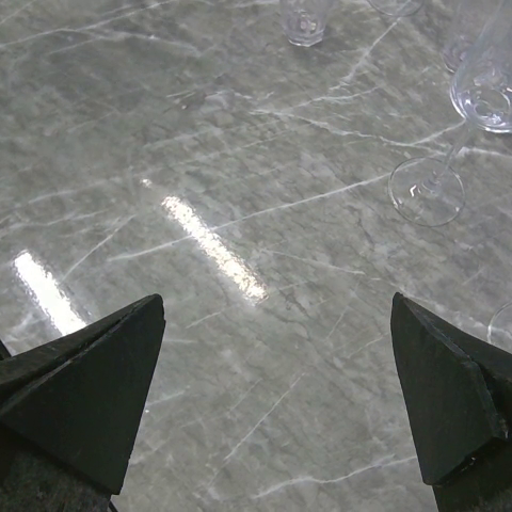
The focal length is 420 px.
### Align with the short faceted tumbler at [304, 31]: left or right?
Right, no doubt.

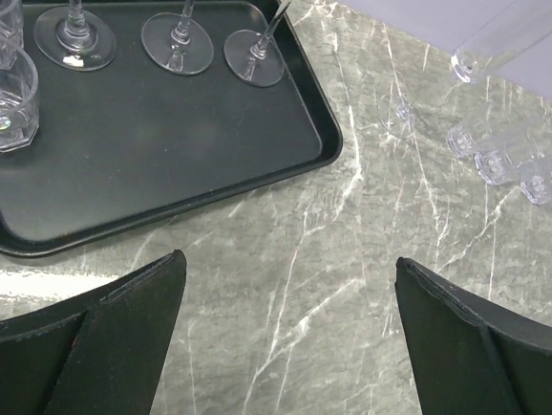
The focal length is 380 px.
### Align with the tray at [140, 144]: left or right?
Left, no doubt.

